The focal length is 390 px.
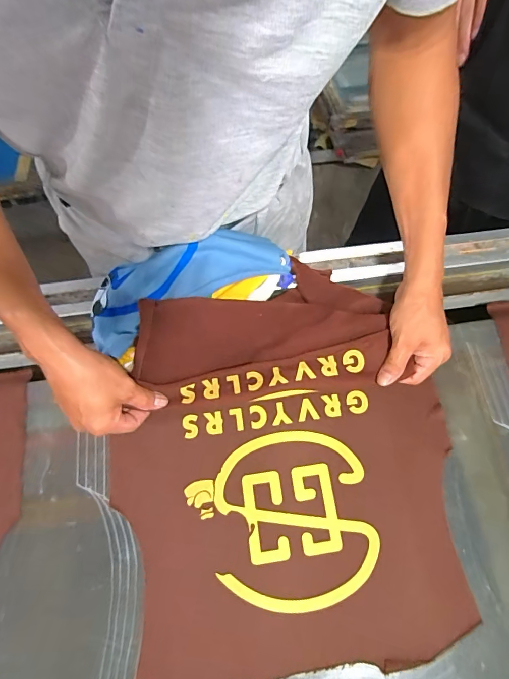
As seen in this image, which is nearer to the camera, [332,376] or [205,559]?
[205,559]

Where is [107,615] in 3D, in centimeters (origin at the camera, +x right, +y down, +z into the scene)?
(-14.8, 28.1, 37.7)

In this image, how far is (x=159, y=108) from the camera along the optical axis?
28.3 centimetres

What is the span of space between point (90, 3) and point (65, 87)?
2.44 inches

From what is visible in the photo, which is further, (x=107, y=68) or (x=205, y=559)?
(x=205, y=559)

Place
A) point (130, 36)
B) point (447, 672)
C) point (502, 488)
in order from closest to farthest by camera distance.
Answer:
point (130, 36) → point (447, 672) → point (502, 488)

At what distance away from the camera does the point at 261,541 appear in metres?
0.40

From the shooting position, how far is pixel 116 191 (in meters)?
0.38

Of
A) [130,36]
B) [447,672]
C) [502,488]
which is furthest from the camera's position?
[502,488]

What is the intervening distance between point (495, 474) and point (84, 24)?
513mm

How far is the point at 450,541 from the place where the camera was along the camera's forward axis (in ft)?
1.25

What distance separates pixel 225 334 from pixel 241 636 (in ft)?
1.03

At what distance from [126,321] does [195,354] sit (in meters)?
0.10

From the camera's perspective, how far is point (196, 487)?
42.7 cm

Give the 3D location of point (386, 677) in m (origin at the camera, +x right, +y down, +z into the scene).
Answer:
(0.128, 0.328, 0.337)

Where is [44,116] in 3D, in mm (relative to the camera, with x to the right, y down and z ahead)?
(-144, -151, 300)

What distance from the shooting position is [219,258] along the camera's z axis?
46.9cm

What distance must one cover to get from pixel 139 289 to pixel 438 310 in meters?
0.34

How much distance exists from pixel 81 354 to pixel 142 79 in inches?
8.91

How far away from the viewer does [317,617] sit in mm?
366

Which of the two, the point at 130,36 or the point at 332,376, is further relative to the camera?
the point at 332,376

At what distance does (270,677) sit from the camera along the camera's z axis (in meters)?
0.34

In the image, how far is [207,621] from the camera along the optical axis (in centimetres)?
36.4
